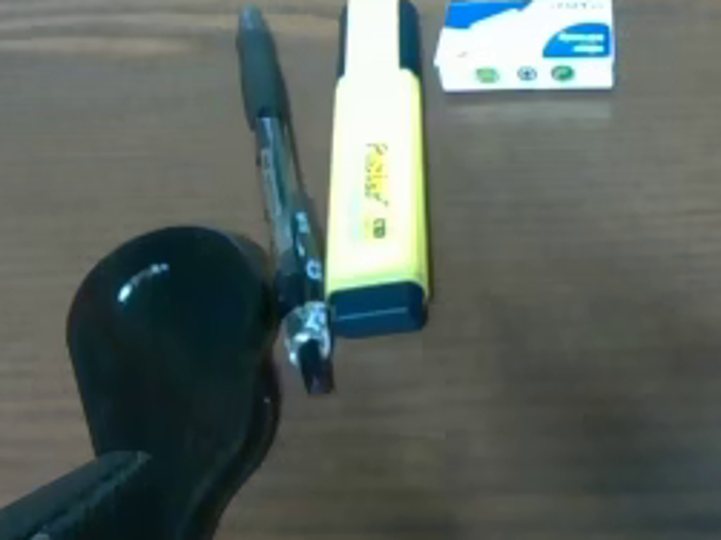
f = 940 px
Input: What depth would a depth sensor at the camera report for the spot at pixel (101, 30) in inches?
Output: 13.2
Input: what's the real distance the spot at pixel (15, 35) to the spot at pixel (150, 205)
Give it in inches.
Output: 3.9
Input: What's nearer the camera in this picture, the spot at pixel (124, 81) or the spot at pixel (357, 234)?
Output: spot at pixel (357, 234)
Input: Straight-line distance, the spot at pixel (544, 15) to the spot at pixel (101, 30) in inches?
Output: 6.0
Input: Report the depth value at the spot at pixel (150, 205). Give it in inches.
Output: 11.3
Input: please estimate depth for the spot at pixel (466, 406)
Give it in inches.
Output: 9.0
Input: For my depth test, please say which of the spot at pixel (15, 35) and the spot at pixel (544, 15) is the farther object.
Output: spot at pixel (15, 35)
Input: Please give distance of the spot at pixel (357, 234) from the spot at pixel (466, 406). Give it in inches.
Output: 2.1
